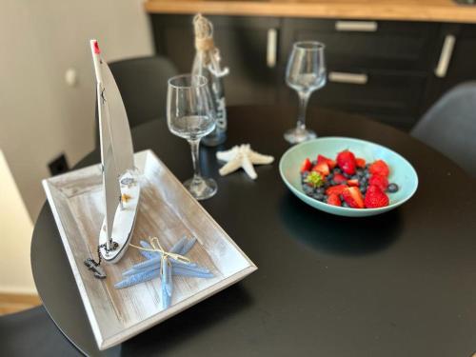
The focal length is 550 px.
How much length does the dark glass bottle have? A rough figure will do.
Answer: Around 9 inches.
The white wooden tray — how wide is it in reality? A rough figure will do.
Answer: Around 9 inches.
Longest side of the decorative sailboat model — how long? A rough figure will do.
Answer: Around 12 inches.
